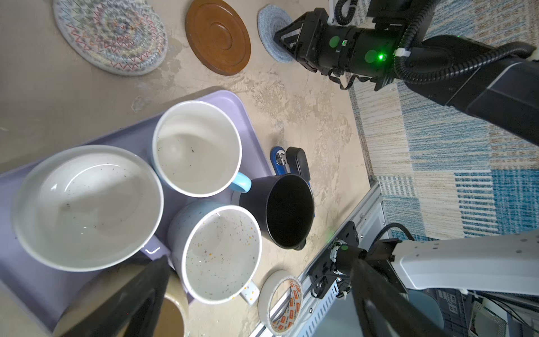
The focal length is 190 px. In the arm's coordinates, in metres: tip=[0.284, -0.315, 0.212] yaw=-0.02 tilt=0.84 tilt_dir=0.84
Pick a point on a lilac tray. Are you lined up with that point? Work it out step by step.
Lilac tray: pixel (45, 288)
Where the gripper would land if lowered vertically: (191, 233)
Error right in the picture ≈ -0.108 m
Error up in the picture ≈ -0.051 m
Picture right, in the arm's axes = (cos(yaw), sin(yaw)) = (cos(-0.02), sin(-0.02)) = (1.000, -0.020)
Picture up, in the arm's axes = (-sin(yaw), cos(yaw)) = (0.020, 1.000)
Move = error right × picture right + error up × picture up = -0.108 × (1.000, -0.020) + (-0.051) × (0.020, 1.000) = (-0.109, -0.049) m
Target = tip + move = (0.284, -0.315) + (-0.109, -0.049) = (0.175, -0.364) m
Distance to move = √((-0.109)² + (-0.049)²) = 0.120 m
Lined up (within 0.02 m)? 0.120 ≥ 0.02, so no
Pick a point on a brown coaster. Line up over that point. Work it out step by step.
Brown coaster: pixel (217, 35)
Where the gripper would land if lowered vertically: (191, 233)
Error right in the picture ≈ 0.052 m
Error up in the picture ≈ 0.266 m
Picture right, in the arm's axes = (cos(yaw), sin(yaw)) = (cos(-0.02), sin(-0.02)) = (1.000, -0.020)
Picture up, in the arm's axes = (-sin(yaw), cos(yaw)) = (0.020, 1.000)
Move = error right × picture right + error up × picture up = 0.052 × (1.000, -0.020) + 0.266 × (0.020, 1.000) = (0.057, 0.265) m
Target = tip + move = (0.284, -0.315) + (0.057, 0.265) = (0.341, -0.050) m
Distance to move = √(0.057² + 0.265²) = 0.271 m
Lined up before moving (within 0.02 m)? 0.271 ≥ 0.02, so no
